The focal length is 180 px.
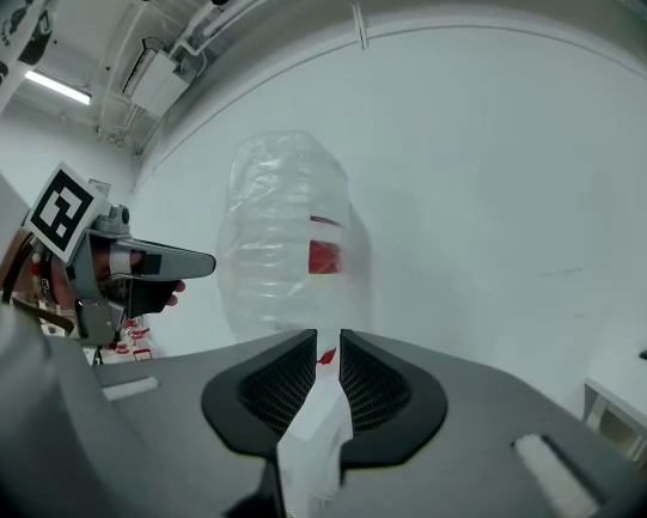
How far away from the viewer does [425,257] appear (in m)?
0.38

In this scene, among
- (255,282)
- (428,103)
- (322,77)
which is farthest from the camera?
(322,77)

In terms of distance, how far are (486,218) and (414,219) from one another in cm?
17.1

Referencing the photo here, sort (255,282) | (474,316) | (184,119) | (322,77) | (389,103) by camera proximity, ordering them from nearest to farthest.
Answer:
(255,282) → (474,316) → (389,103) → (322,77) → (184,119)

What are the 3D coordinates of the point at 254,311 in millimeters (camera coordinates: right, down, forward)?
(-116, 89, 290)

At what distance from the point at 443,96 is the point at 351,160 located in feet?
1.21

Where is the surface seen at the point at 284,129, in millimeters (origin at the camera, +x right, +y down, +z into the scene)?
(-162, -515, 612)

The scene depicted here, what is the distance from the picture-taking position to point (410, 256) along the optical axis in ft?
1.29

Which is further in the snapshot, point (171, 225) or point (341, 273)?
point (171, 225)

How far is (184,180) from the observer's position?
3.279 ft

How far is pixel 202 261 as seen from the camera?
0.602ft

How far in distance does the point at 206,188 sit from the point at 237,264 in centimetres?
80.7

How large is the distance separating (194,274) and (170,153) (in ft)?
7.04

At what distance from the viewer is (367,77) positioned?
468 mm

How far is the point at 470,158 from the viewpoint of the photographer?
1.093 ft

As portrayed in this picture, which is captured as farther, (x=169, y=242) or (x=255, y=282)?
(x=169, y=242)

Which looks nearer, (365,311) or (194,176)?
(365,311)

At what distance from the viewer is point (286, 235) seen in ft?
0.91

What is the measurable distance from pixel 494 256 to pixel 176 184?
69.15 inches

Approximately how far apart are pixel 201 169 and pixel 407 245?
3.846ft

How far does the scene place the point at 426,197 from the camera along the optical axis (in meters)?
0.38

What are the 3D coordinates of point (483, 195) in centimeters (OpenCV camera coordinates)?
(37.6, -14.1, 32.1)

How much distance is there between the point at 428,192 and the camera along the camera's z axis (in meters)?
0.38
